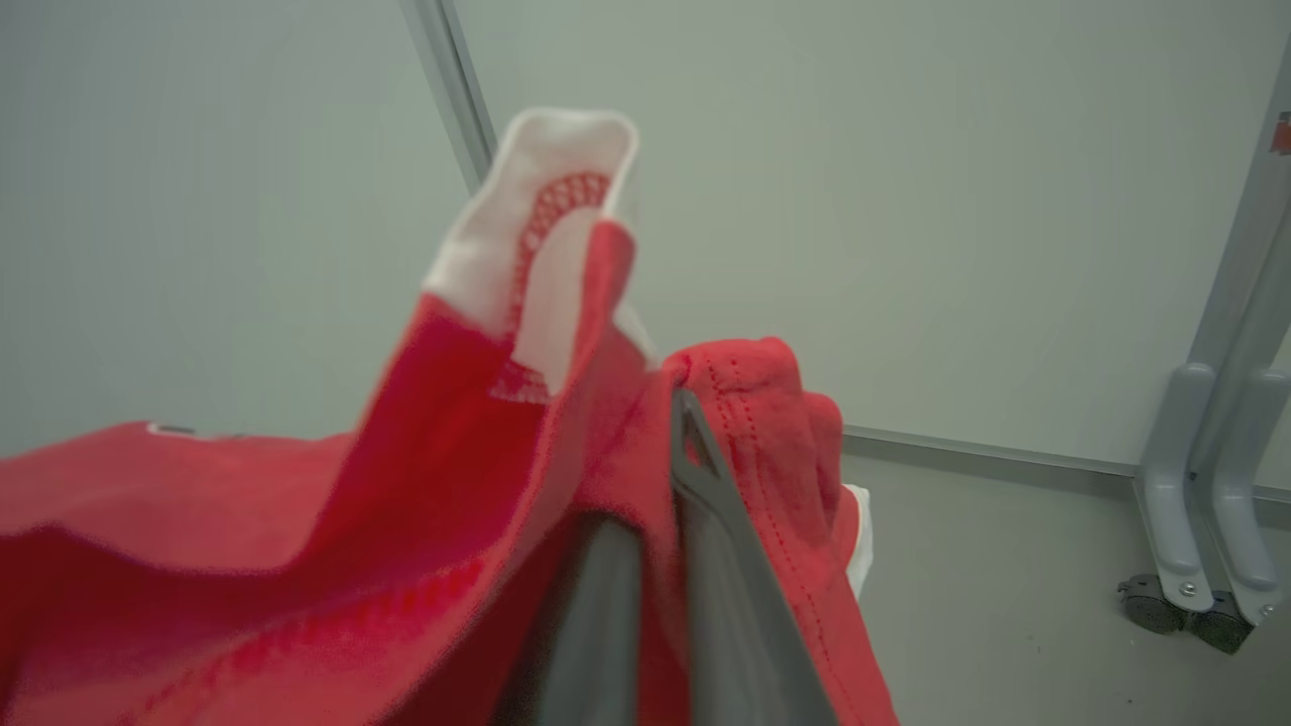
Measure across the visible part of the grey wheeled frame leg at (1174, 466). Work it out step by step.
Actual size ≈ 25.3 cm
Endpoints: (1173, 603), (1175, 370)
Size in the image = √((1175 − 1173)² + (603 − 370)²) = 233 px
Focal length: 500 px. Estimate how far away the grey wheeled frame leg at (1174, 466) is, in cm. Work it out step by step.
Distance from the camera = focal length × actual size ÷ size in the image = 500 × 25.3 ÷ 233 = 54.3 cm
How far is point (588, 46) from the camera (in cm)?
67.8
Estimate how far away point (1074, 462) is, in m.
0.65
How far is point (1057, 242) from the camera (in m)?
0.54
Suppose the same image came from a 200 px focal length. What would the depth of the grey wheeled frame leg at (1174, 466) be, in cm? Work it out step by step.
Distance from the camera = focal length × actual size ÷ size in the image = 200 × 25.3 ÷ 233 = 21.7 cm
